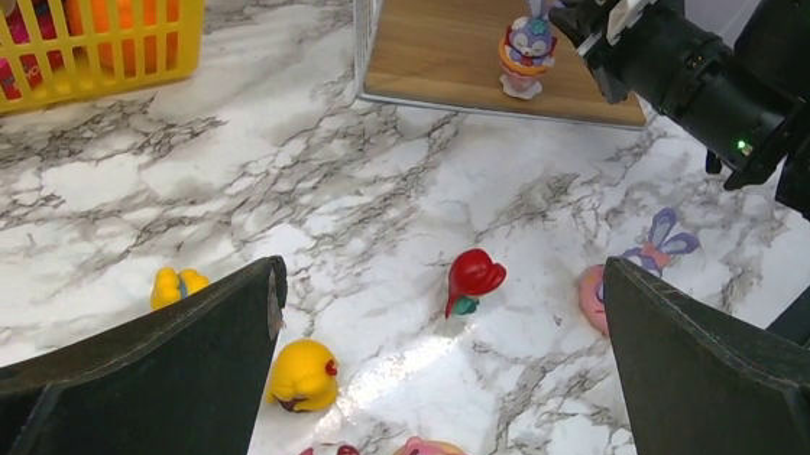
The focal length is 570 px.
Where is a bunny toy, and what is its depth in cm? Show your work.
Position in the image: (528, 44)
Opposite edges: (499, 44), (556, 44)
Size in pixels = 556 - 499 = 57 px
Actual size: about 5.0 cm
Depth = focal length * actual size / size in pixels = 570 * 5.0 / 57 = 50.0 cm
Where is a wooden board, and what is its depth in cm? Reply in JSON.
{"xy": [444, 22], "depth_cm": 57.3}
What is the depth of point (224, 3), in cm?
51.4
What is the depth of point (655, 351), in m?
0.109
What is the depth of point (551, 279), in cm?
45.6
